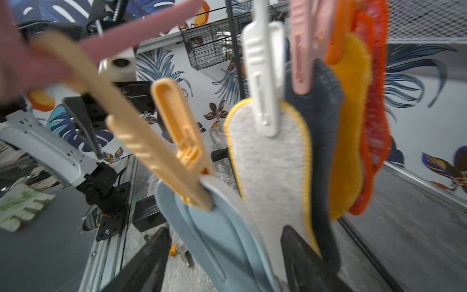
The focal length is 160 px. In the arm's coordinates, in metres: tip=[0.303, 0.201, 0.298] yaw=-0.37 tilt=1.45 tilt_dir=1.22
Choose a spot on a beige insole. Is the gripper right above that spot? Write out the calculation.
Beige insole: pixel (273, 164)
Going straight down, the gripper lands: below the image
Offset right in the image ≈ 0.035 m
Offset up in the image ≈ 0.033 m
Image right, in the arm's axes = (cos(yaw), sin(yaw)) = (cos(-0.37), sin(-0.37)) = (0.932, -0.362)
Image up, in the arm's axes = (-sin(yaw), cos(yaw)) = (0.362, 0.932)
Move = offset right × image right + offset up × image up = 0.035 × (0.932, -0.362) + 0.033 × (0.362, 0.932) = (0.045, 0.018) m
New position = tip + move = (0.303, 0.201) + (0.045, 0.018) = (0.348, 0.219) m
Distance to move = √(0.045² + 0.018²) = 0.048 m
Lined up (within 0.02 m)? 0.048 ≥ 0.02, so no
